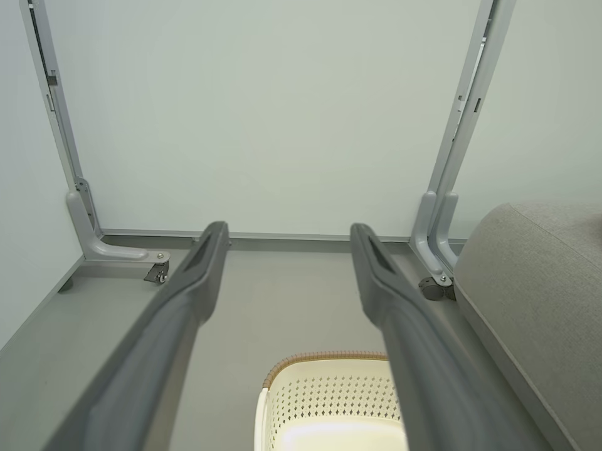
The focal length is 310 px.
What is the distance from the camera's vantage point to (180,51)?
25.40 inches

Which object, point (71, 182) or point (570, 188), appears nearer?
point (71, 182)

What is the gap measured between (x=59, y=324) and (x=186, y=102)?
0.590m

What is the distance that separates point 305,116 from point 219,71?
22.7 centimetres

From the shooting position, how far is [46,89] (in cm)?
55.8

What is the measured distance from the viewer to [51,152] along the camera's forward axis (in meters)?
0.593

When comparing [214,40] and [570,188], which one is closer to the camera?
[214,40]

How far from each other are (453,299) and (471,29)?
0.660m

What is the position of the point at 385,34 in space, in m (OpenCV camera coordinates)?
(0.190, -0.430, 0.681)

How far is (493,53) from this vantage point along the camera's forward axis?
2.391 feet

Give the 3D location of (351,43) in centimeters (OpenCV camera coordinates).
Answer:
(11.4, -41.1, 68.3)

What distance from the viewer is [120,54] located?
63.0 centimetres

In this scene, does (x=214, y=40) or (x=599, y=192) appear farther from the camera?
(x=599, y=192)

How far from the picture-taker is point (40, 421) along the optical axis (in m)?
0.487

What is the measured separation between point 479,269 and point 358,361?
348mm

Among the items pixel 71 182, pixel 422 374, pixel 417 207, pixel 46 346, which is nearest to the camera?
pixel 422 374

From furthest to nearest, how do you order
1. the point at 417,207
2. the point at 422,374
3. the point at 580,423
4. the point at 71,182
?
the point at 417,207 > the point at 71,182 > the point at 580,423 > the point at 422,374

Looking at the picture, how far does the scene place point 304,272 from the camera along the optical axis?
895 millimetres

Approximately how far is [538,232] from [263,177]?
599 millimetres

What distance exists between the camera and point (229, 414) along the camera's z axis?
1.788ft

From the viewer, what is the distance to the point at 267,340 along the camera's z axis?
68.7 cm

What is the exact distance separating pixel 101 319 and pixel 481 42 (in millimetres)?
1098

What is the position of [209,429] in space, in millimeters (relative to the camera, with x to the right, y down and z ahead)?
(-157, 351, 520)
